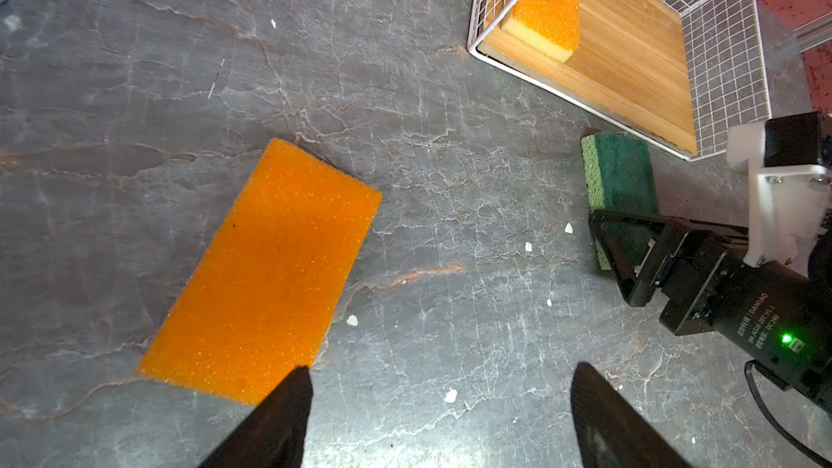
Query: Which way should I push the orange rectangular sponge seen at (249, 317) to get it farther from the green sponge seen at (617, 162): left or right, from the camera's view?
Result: left
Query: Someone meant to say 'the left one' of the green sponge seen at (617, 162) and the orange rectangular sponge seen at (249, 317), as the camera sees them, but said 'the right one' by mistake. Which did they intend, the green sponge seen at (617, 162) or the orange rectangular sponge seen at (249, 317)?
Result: the orange rectangular sponge
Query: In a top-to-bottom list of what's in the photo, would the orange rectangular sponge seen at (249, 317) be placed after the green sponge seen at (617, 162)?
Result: yes
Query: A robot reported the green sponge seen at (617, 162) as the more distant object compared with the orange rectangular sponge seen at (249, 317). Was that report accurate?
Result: yes
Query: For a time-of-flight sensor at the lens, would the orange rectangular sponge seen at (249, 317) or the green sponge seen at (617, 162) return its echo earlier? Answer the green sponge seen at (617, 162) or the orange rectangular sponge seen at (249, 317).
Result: the orange rectangular sponge
